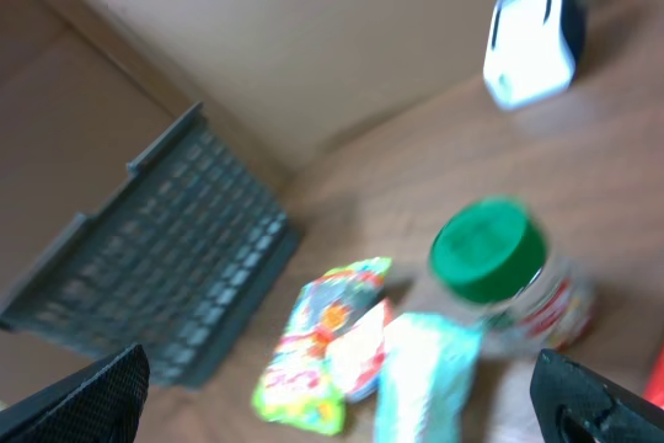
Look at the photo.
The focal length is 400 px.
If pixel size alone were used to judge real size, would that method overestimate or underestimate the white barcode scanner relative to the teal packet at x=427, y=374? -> Underestimate.
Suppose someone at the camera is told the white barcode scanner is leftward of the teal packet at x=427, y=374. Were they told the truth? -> No.
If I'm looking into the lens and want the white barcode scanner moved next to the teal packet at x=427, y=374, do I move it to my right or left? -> Right.
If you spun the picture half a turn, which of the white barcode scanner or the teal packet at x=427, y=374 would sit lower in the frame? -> The white barcode scanner.
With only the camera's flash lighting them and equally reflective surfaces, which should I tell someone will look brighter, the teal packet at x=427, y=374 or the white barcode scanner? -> The teal packet.
